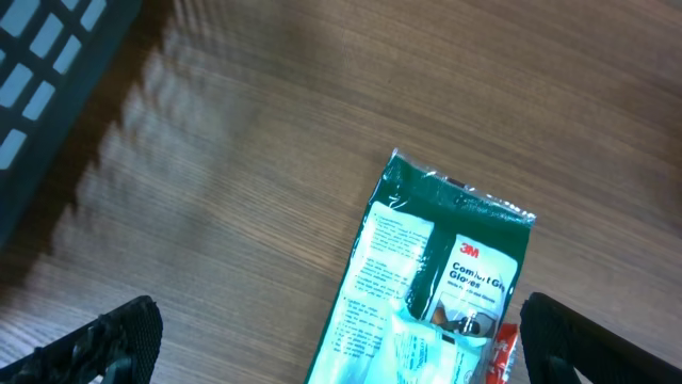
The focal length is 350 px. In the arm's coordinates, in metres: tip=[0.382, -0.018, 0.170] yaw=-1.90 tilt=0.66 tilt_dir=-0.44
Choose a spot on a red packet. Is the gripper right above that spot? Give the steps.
Red packet: at (501, 353)
Going straight down, the gripper lands at: (318, 280)
Offset right in the picture ~ 0.133 m
Offset up in the picture ~ -0.050 m
Picture right, in the arm's axes = (cos(yaw), sin(yaw)) = (cos(-1.90), sin(-1.90)) = (-0.323, -0.946)
Picture up, in the arm's axes = (-sin(yaw), cos(yaw)) = (0.946, -0.323)
Move = offset right * picture right + offset up * picture up = 0.133 * (-0.323, -0.946) + (-0.050) * (0.946, -0.323) = (-0.090, -0.110) m
New position = tip + move = (0.382, -0.018) + (-0.090, -0.110) = (0.292, -0.128) m
Length of the move = sqrt((-0.090)**2 + (-0.110)**2) = 0.142 m
Lined up (within 0.02 m)? 0.142 >= 0.02, so no
